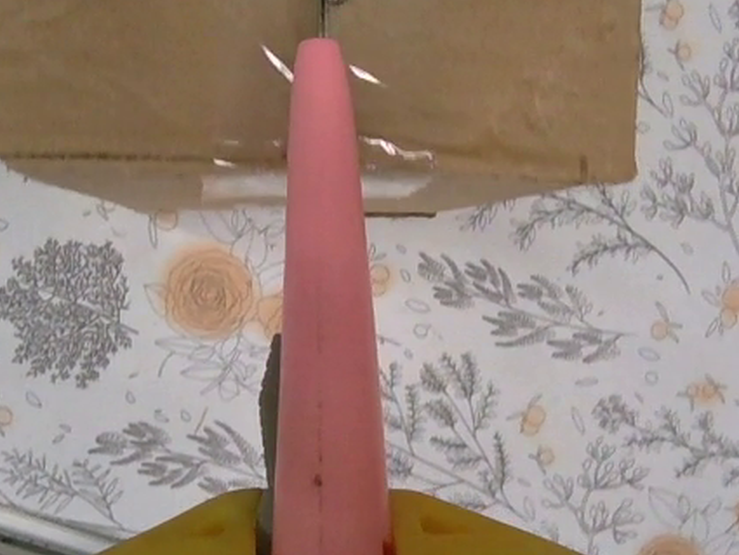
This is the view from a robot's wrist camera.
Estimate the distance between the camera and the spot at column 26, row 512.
11.0 inches

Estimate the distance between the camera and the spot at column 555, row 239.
12.7 inches

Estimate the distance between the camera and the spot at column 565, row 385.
12.9 inches

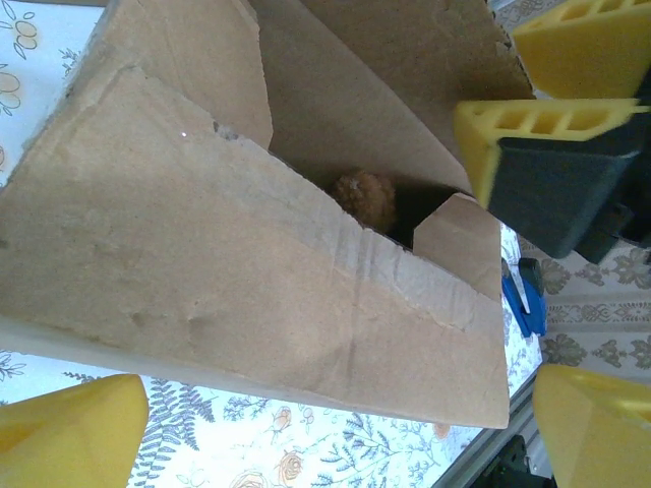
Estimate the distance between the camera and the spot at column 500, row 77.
6.2 inches

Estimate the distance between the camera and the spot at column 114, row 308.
3.3 inches

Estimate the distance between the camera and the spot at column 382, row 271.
5.9 inches

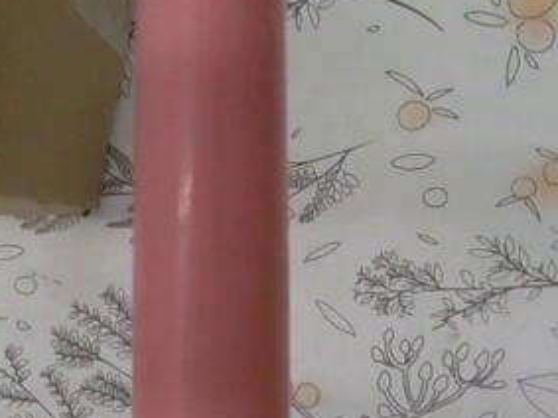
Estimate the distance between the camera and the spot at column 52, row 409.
8.4 inches

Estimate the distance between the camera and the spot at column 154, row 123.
2.6 inches

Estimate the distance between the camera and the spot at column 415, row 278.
8.5 inches

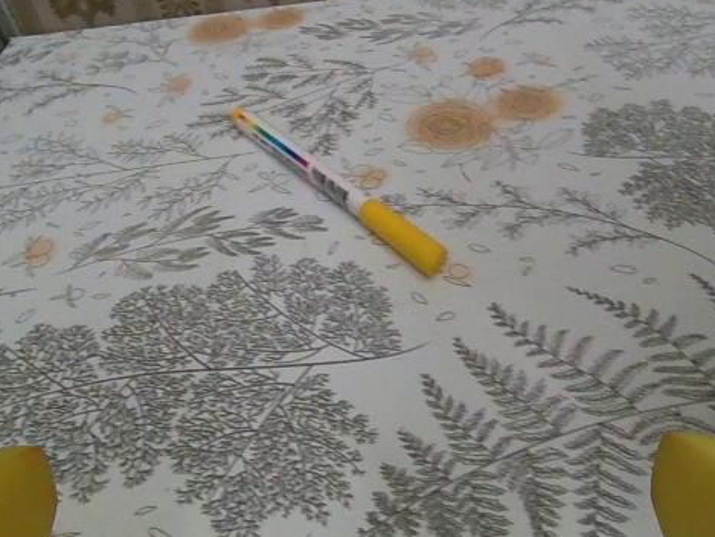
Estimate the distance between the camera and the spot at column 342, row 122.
11.6 inches

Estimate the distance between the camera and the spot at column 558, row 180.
10.0 inches

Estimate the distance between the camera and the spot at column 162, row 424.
7.5 inches

